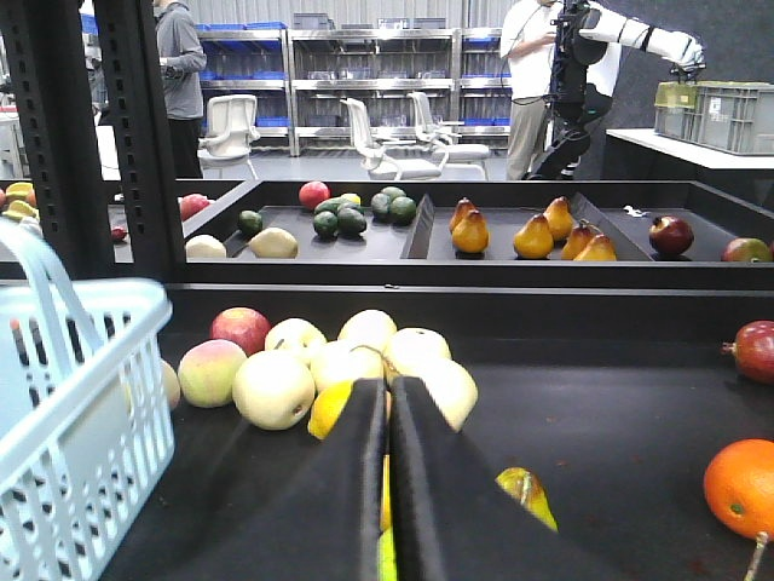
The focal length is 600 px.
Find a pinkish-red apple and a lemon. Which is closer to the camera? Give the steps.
Pinkish-red apple: at (312, 193), depth ≈ 155.9 cm
Lemon: at (329, 404), depth ≈ 58.7 cm
Compare the depths: 58.7 < 155.9
Answer: lemon
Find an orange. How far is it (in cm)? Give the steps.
Position in the image: (740, 475)
Opposite edges: (738, 441), (738, 533)
Span in pixels = 533 − 441 = 92 px
Real span ≈ 7.2 cm
Distance = focal length × real span ÷ span in pixels = 600 × 7.2 ÷ 92 = 47.0 cm
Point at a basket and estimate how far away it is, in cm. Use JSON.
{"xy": [87, 444], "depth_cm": 39.3}
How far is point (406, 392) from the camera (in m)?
0.108
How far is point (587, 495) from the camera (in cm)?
54.0
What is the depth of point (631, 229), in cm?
138.8
